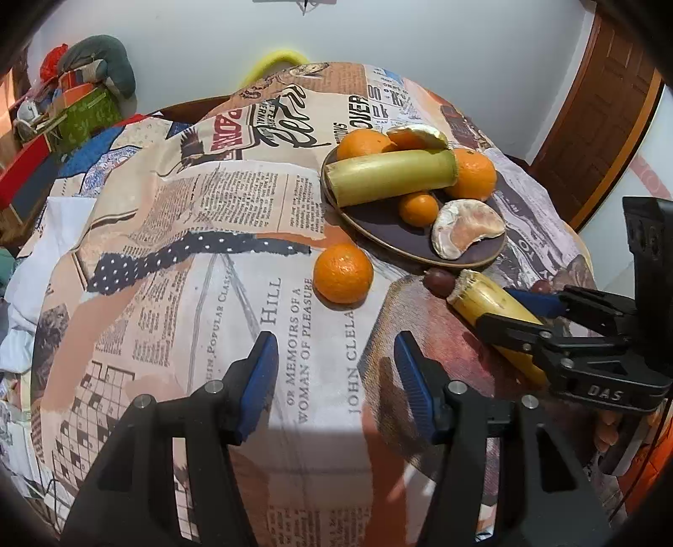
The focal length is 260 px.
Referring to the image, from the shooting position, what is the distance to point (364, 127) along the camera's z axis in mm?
392

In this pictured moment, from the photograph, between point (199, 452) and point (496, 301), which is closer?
point (199, 452)

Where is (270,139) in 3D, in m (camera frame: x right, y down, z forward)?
(-0.080, -0.157, 0.273)

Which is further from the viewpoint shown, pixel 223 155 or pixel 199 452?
pixel 223 155

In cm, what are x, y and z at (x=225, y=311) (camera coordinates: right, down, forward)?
(-6.5, 2.3, 13.8)

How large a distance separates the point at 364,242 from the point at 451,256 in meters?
0.069

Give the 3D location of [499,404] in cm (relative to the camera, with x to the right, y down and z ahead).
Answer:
(5.1, 4.2, 6.2)

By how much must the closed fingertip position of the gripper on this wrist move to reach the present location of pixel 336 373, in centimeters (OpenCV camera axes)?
(0.0, 2.0, 0.1)

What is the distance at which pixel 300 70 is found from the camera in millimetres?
474

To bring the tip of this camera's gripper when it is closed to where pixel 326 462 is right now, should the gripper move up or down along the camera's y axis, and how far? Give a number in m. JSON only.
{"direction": "down", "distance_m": 0.059}

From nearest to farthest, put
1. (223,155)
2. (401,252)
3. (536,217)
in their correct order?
(401,252) → (223,155) → (536,217)

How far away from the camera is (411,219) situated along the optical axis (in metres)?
0.206

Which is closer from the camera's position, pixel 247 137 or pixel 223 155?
pixel 223 155

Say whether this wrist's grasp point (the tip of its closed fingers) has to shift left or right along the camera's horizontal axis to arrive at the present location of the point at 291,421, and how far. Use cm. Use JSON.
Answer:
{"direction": "left", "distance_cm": 2.3}

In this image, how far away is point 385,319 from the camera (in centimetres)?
16.0

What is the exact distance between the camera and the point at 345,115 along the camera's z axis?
15.95 inches

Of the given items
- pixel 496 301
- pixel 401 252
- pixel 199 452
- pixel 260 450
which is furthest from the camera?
pixel 401 252

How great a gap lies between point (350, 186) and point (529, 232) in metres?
0.234

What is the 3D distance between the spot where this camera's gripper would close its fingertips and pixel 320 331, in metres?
0.018

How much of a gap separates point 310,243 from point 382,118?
1.242 ft

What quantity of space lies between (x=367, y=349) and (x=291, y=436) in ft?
0.215

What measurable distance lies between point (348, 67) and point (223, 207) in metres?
0.538

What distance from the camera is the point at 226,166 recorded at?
8.50 inches

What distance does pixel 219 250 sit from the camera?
0.528 feet

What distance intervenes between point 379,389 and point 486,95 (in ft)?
6.542

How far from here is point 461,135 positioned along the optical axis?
414 millimetres

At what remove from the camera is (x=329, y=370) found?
133 millimetres
